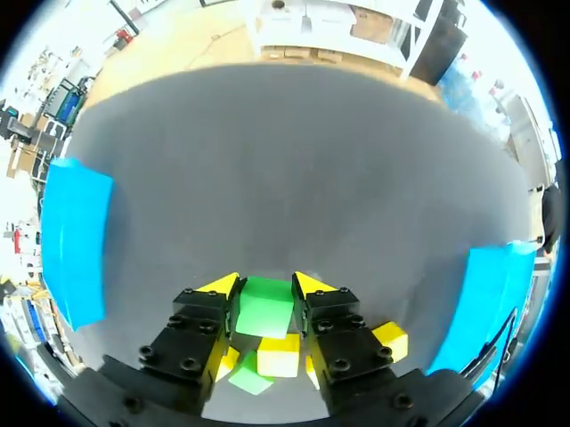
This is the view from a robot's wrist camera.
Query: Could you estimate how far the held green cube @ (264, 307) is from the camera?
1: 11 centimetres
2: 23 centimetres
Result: 1
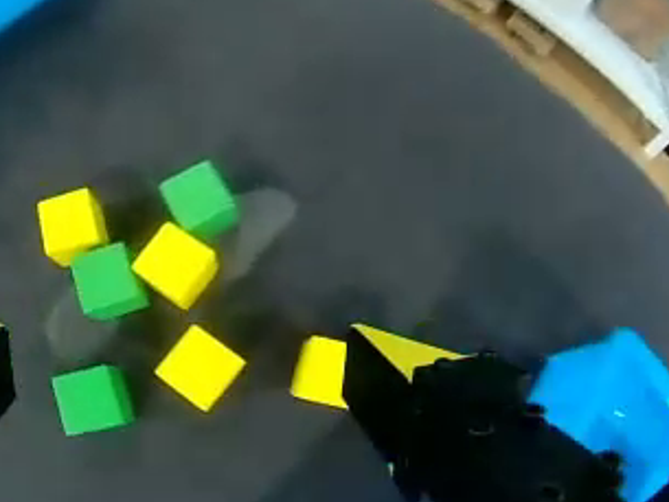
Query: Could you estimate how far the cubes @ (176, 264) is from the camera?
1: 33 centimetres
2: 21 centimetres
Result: 2
